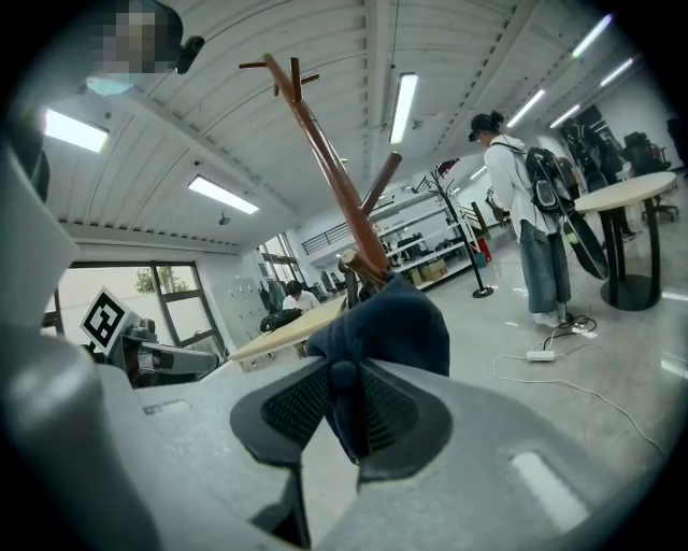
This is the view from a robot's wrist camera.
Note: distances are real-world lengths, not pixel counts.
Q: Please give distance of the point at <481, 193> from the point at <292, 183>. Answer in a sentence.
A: A straight line from the point at <481, 193> to the point at <292, 183> would be 5.79 meters long.
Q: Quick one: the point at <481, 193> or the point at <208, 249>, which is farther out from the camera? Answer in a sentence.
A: Between the point at <208, 249> and the point at <481, 193>, the greater distance from the camera belongs to the point at <481, 193>.
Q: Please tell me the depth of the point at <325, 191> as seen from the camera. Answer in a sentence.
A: The z-distance from the camera to the point at <325, 191> is 3.39 meters.
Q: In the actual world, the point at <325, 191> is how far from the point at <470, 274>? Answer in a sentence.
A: The distance of the point at <325, 191> from the point at <470, 274> is about 3.47 meters.
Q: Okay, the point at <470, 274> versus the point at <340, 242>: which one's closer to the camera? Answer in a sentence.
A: Depth-wise, of the point at <470, 274> and the point at <340, 242>, the nearer is the point at <470, 274>.
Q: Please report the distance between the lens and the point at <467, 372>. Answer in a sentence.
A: Measured from the camera, the point at <467, 372> is 0.91 meters away.
